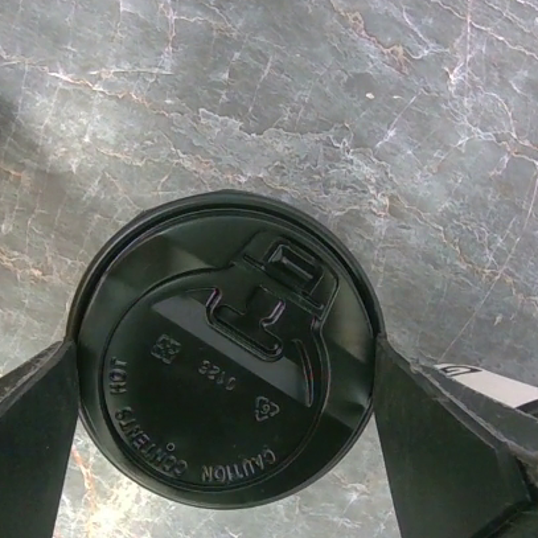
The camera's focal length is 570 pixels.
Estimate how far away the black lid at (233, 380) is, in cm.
15.1
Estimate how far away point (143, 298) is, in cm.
14.3
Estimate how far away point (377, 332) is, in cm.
14.9
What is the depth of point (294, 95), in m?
0.26
